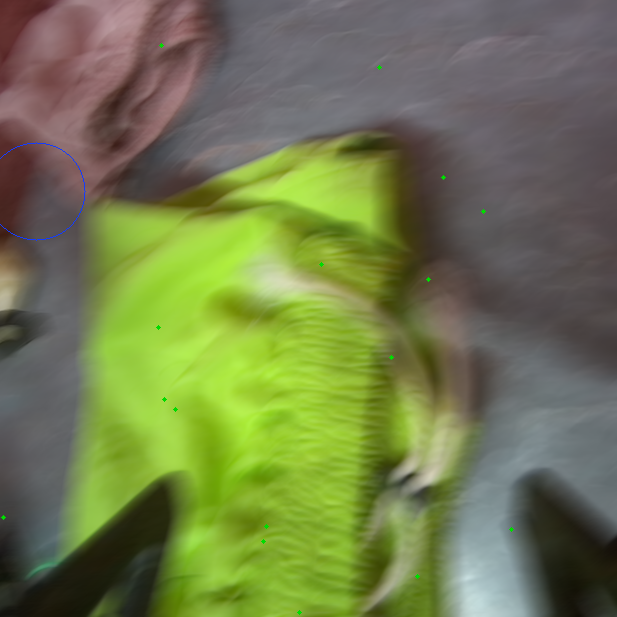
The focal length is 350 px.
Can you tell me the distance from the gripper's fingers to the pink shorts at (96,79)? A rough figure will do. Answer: approx. 37 centimetres
